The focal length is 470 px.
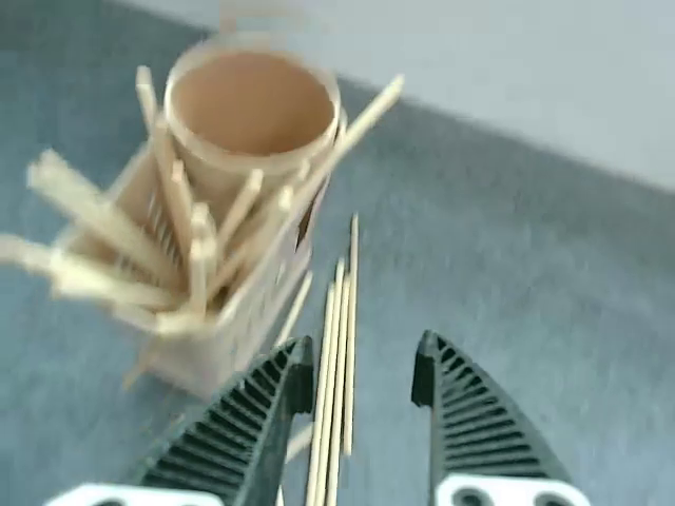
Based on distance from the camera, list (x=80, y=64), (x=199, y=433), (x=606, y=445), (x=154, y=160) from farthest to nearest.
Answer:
(x=80, y=64)
(x=606, y=445)
(x=154, y=160)
(x=199, y=433)

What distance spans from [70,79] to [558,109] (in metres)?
0.465

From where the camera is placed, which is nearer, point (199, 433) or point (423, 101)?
point (199, 433)

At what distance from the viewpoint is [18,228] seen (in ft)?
1.224

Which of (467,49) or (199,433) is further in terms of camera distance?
(467,49)

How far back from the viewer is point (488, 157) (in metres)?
0.492

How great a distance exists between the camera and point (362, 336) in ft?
1.214

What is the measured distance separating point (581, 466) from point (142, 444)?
1.010 ft

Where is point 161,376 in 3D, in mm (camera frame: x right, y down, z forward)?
(-132, 86, 332)

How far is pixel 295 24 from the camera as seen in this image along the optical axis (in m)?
0.448

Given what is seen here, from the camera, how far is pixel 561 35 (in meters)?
0.387

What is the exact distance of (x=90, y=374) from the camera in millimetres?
326

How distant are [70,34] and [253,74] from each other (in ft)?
1.260

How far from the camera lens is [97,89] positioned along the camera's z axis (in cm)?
46.0

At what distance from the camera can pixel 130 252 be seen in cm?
22.0

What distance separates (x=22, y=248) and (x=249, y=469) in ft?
1.214

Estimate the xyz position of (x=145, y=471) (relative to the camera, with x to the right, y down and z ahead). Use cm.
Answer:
(-3.5, 3.7, 8.0)
